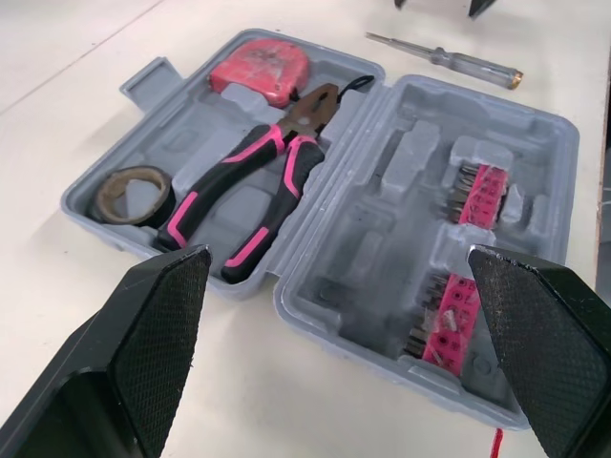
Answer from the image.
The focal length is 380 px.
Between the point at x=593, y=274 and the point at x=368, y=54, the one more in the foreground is the point at x=593, y=274.
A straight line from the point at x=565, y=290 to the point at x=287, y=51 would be 0.26m long.
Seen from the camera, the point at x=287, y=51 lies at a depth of 0.27m.
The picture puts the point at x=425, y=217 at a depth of 0.21m.
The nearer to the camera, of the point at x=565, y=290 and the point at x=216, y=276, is the point at x=565, y=290.
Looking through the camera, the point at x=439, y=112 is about 0.26m away.
